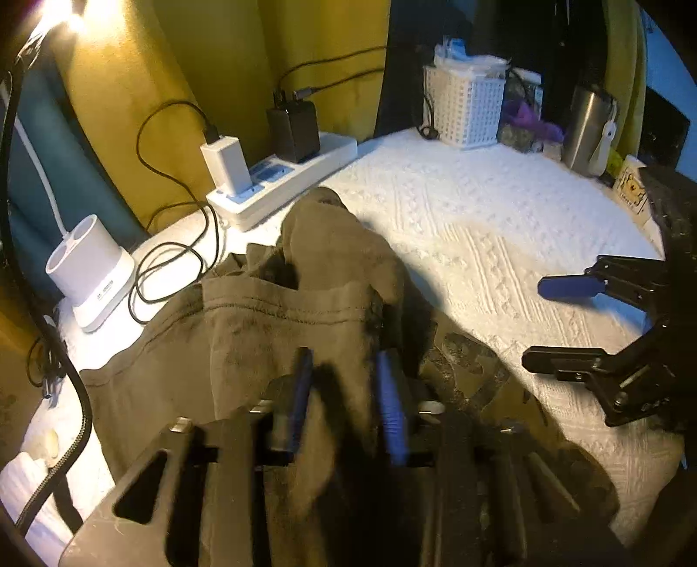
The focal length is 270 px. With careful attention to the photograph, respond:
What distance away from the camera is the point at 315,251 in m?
0.166

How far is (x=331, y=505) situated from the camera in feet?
0.272

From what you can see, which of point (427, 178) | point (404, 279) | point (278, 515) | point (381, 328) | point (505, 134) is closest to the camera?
point (278, 515)

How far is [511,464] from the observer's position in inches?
2.00

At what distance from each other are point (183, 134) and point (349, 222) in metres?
0.200

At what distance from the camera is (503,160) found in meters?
0.305

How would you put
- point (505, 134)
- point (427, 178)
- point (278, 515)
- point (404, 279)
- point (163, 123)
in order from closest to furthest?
1. point (278, 515)
2. point (404, 279)
3. point (163, 123)
4. point (427, 178)
5. point (505, 134)

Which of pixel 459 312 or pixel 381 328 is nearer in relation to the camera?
pixel 381 328

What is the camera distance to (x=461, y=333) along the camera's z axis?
0.151m

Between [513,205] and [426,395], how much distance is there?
0.256 meters

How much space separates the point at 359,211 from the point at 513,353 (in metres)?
0.184

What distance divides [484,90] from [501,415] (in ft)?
1.224

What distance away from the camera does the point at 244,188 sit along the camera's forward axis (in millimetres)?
245

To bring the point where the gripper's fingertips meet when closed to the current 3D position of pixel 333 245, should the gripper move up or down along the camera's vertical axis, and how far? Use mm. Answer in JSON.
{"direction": "up", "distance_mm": 61}

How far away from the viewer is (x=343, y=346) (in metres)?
0.119

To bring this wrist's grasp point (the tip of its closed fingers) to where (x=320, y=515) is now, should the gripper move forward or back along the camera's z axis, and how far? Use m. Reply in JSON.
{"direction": "back", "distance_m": 0.051}

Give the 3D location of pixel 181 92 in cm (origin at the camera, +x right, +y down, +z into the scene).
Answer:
(-15.2, -17.9, 16.0)

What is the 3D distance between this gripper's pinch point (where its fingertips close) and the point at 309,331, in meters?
0.023

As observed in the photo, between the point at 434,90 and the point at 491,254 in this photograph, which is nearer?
the point at 491,254

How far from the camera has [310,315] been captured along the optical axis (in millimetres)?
135

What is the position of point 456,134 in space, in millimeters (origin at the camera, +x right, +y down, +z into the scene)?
(154, -218, 312)

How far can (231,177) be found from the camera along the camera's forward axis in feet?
0.743

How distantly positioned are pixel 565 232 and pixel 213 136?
383 mm

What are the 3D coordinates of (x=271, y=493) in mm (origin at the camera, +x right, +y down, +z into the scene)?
(-33, 88, 88)

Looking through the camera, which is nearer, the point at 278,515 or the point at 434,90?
the point at 278,515

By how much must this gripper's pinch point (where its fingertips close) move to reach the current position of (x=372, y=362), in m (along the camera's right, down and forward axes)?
(0.011, -0.003, -0.017)
